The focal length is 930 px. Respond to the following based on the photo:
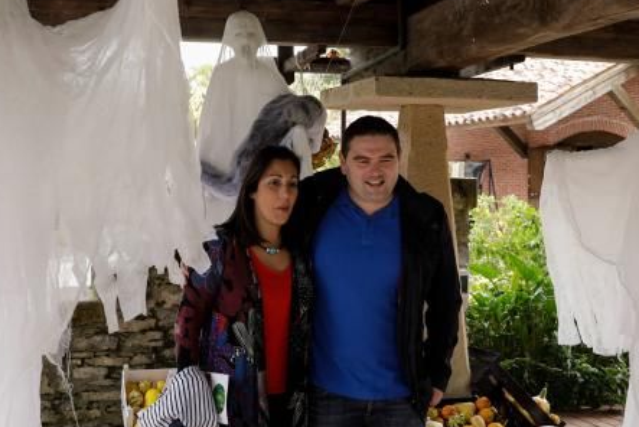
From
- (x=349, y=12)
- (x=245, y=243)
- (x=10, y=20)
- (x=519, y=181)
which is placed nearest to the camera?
(x=10, y=20)

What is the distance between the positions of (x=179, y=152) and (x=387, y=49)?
3054 millimetres

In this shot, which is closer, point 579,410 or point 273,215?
point 273,215

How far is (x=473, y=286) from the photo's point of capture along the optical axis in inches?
275

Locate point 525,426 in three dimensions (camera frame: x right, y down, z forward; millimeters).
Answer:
(1181, 1220, 5280)

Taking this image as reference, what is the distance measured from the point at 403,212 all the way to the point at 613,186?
1128 mm

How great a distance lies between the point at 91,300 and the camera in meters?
6.04

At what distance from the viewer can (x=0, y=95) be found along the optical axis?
2398 mm

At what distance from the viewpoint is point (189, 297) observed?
111 inches

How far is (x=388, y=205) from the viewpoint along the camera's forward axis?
308cm

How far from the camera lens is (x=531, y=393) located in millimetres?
6622

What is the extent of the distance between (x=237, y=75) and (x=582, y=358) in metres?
4.23

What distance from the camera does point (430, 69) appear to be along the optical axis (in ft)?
16.7

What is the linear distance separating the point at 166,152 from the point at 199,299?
53cm

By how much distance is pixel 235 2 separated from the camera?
5.21 m

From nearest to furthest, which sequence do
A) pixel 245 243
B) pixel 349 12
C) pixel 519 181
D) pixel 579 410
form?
pixel 245 243
pixel 349 12
pixel 579 410
pixel 519 181

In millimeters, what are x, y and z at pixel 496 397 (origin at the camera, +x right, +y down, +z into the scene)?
(1074, 1116, 5588)

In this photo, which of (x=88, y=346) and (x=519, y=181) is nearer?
(x=88, y=346)

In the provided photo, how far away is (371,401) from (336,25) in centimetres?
285

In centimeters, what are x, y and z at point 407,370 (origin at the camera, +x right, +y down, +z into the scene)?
(29, 51, 301)

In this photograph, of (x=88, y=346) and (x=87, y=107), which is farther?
(x=88, y=346)

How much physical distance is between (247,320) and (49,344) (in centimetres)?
59

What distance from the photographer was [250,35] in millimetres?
3515
